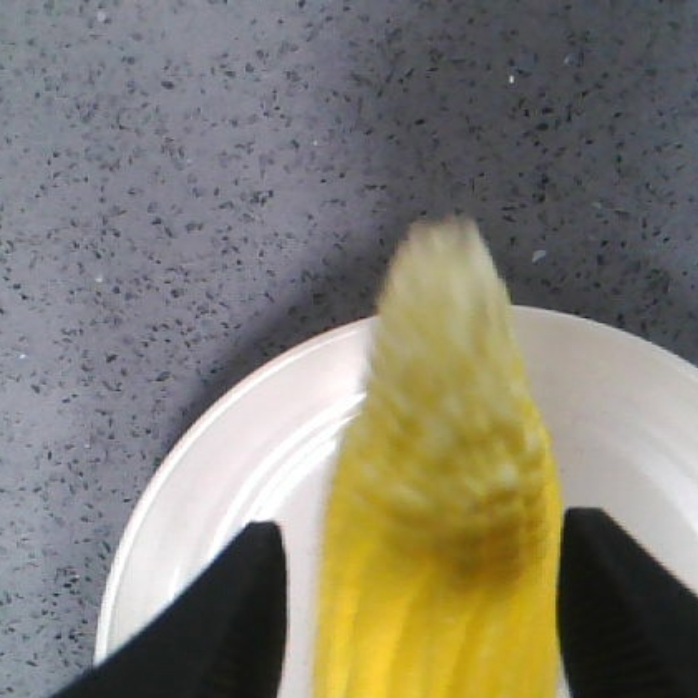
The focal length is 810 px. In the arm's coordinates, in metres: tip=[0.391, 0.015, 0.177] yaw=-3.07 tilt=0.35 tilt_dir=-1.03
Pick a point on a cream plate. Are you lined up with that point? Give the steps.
Cream plate: pixel (659, 446)
Spot straight below the gripper: (438, 532)
Gap right in the image ≈ 0.046 m
Gap up in the image ≈ 0.007 m
Image right, in the arm's axes = (cos(yaw), sin(yaw)) = (cos(-3.07), sin(-3.07)) = (-0.997, -0.072)
Image up, in the arm's axes = (-sin(yaw), cos(yaw)) = (0.072, -0.997)
Move = gap right × image right + gap up × image up = 0.046 × (-0.997, -0.072) + 0.007 × (0.072, -0.997) = (-0.045, -0.010) m
New position = tip + move = (0.391, 0.015) + (-0.045, -0.010) = (0.346, 0.005) m
Distance to move = √((-0.045)² + (-0.010)²) = 0.046 m
Lined up (within 0.02 m)? 0.046 ≥ 0.02, so no
